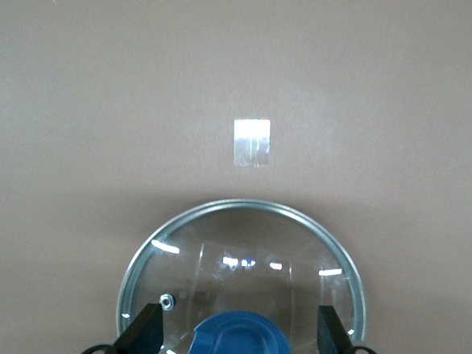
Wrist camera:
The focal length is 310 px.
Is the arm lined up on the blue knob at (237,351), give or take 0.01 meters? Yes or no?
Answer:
No.
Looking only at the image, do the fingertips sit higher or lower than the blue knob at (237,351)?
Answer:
Higher.
